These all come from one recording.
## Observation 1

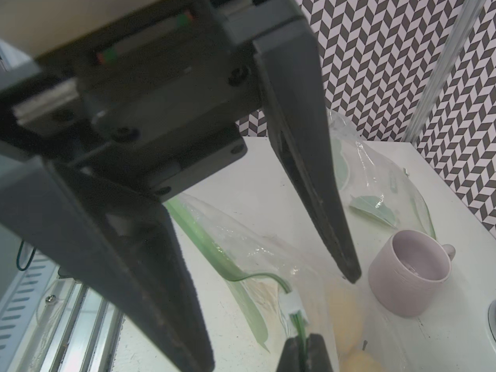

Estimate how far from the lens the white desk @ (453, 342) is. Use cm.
approximately 35.7 cm

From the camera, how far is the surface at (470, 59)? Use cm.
approximately 59.7 cm

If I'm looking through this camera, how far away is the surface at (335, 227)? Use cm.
approximately 9.5 cm

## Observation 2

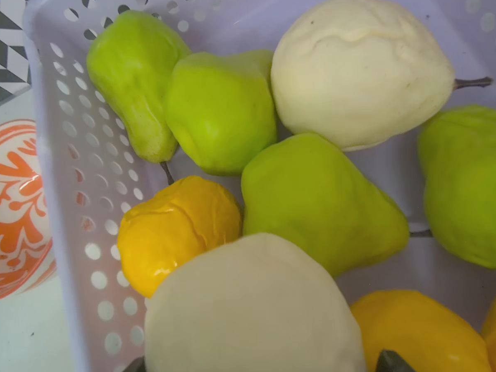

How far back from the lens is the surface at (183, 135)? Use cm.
approximately 15.0 cm

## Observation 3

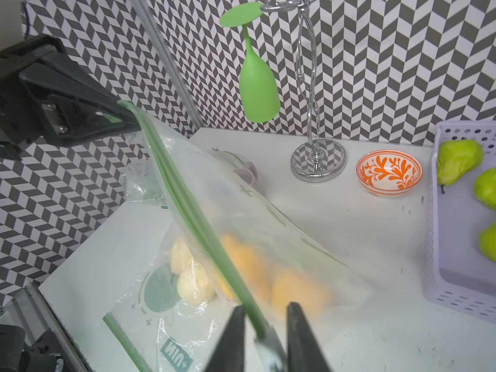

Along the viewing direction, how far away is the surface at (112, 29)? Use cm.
approximately 59.7 cm

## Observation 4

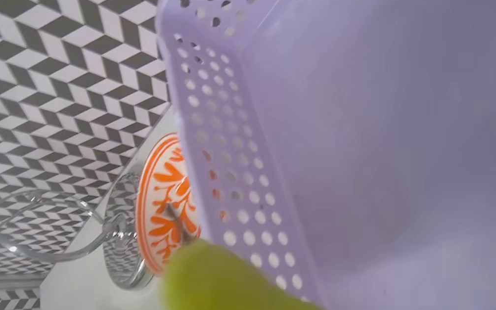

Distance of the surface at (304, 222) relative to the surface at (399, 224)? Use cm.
approximately 6.1 cm

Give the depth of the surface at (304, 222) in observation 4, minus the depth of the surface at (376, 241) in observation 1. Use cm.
-26.0 cm

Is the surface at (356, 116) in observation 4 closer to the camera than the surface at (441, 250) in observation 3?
yep

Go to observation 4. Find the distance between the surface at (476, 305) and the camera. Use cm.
approximately 15.8 cm

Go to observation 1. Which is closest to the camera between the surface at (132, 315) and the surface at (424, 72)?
the surface at (132, 315)

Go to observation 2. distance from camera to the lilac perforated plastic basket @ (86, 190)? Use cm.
approximately 14.7 cm

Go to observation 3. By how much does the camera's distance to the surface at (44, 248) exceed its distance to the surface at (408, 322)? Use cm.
approximately 27.7 cm

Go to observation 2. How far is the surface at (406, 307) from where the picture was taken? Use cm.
approximately 10.8 cm

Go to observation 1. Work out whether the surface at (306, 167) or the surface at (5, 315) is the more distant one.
the surface at (5, 315)

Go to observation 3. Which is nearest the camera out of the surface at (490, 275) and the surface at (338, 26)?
the surface at (490, 275)

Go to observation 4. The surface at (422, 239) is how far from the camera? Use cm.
approximately 17.9 cm

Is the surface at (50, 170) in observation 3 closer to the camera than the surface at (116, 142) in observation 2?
nope

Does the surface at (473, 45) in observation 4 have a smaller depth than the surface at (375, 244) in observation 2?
nope

